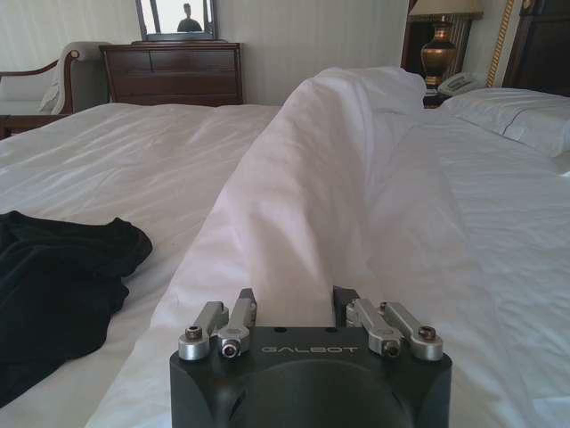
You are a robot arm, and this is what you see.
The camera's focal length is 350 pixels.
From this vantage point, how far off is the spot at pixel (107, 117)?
Roughly 139 cm from the viewpoint.
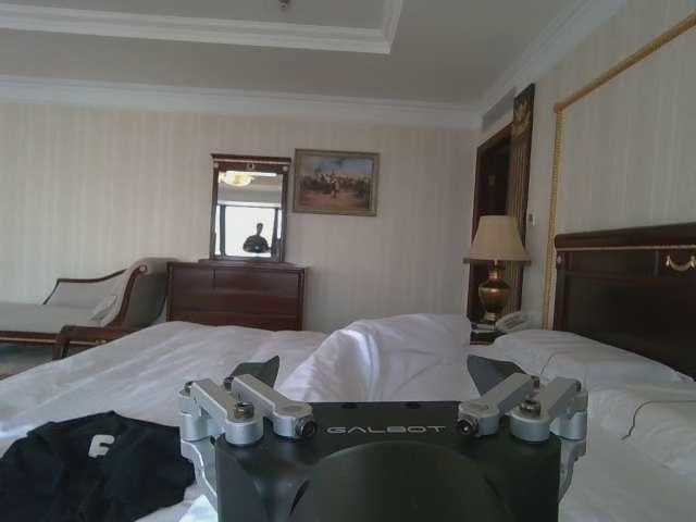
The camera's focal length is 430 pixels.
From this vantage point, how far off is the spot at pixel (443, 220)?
Roughly 414 cm from the viewpoint.
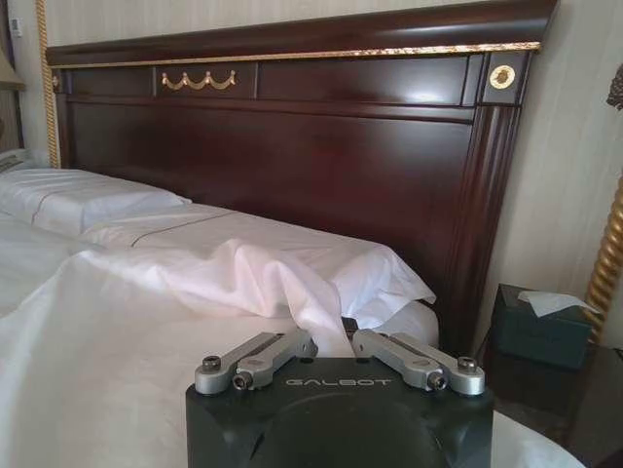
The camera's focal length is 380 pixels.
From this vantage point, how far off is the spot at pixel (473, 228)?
Roughly 85 cm from the viewpoint.
